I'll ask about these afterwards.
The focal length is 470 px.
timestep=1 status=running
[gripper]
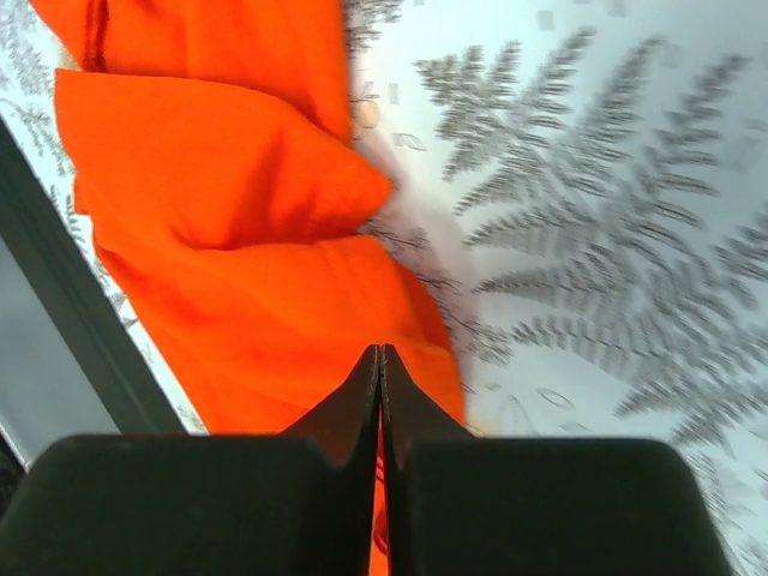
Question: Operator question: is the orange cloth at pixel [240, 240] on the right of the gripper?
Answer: No.

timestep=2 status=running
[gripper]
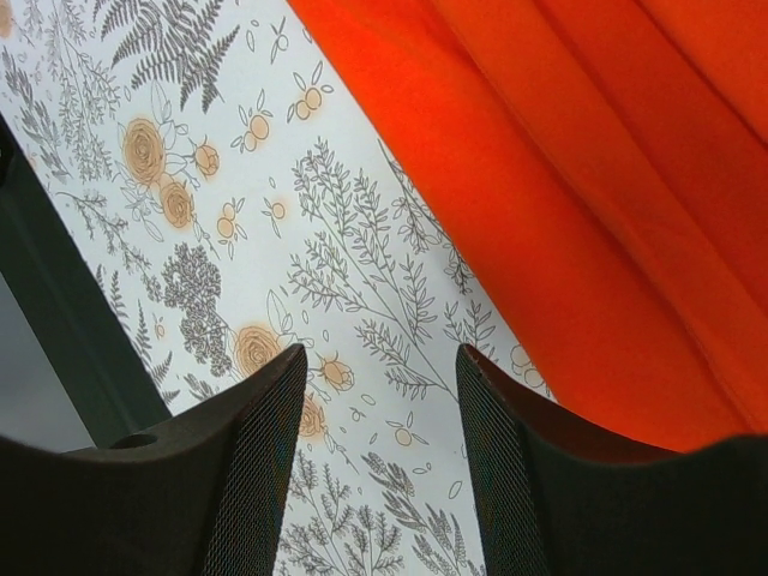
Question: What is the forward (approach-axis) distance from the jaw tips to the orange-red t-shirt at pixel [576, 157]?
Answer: Roughly 5.9 centimetres.

